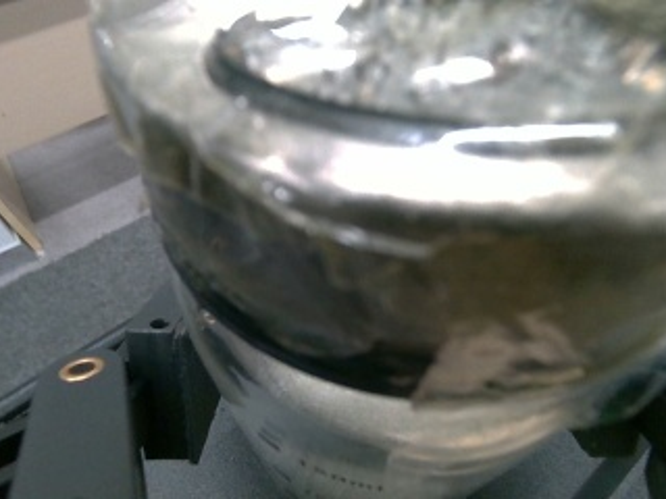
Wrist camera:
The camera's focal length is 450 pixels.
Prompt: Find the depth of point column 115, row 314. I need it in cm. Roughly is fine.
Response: It's about 125 cm away.

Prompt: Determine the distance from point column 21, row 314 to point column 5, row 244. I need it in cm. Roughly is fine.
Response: Roughly 31 cm.

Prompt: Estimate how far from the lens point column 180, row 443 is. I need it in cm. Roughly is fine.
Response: About 8 cm from the camera.

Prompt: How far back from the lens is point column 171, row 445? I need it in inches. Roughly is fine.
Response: About 3 in.

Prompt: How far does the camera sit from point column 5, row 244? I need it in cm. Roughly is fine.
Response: It's 144 cm away.

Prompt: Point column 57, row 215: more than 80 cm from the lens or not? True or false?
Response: true

